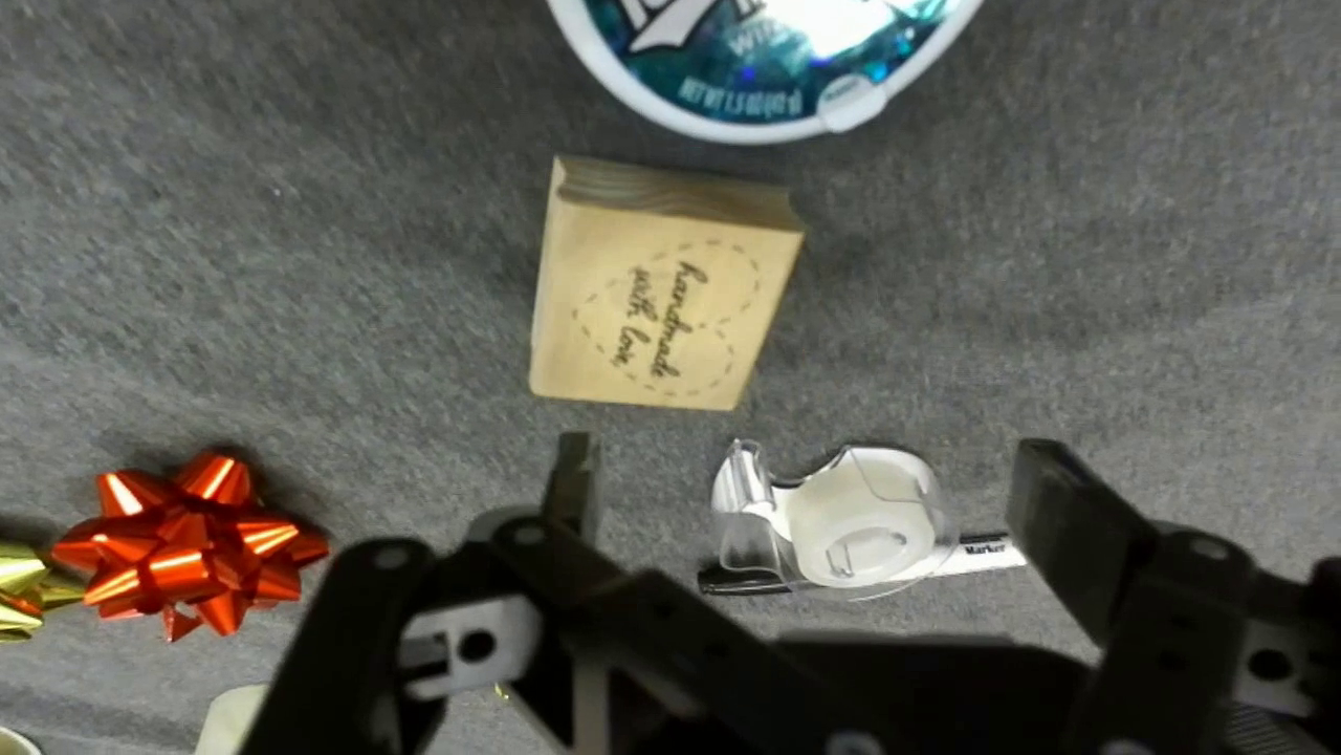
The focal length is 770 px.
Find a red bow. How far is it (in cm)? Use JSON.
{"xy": [183, 546], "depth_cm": 20.8}
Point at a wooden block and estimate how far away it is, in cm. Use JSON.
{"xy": [673, 244], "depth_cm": 15.4}
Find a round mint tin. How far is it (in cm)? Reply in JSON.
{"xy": [747, 71], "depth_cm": 13.8}
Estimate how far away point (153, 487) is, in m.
0.208
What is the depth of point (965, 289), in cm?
20.2
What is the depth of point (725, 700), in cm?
7.7
